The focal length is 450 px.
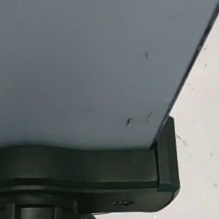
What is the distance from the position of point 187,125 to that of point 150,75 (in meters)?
0.317

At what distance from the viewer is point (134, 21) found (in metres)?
0.078

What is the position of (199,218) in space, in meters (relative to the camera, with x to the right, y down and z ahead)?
(0.072, 0.088, 0.364)

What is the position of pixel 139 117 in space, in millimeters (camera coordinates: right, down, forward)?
(7, 2, 104)

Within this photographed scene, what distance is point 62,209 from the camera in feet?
0.373

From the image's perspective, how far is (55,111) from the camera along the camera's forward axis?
0.099 meters

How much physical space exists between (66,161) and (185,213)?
0.277 meters

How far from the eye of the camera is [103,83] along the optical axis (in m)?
0.092

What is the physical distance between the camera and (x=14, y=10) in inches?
2.82

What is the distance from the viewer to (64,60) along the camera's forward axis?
84 mm

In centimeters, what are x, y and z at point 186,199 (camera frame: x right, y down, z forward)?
(6.3, 7.4, 37.3)

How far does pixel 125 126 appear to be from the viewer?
0.107m

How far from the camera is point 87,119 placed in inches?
4.03

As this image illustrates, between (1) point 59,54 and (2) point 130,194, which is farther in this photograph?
(2) point 130,194

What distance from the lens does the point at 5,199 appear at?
0.111 m

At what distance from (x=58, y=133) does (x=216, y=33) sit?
35.5cm

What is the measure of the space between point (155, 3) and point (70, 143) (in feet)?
0.157

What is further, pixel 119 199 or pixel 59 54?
pixel 119 199

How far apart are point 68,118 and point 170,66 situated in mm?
26

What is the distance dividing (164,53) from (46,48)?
22mm
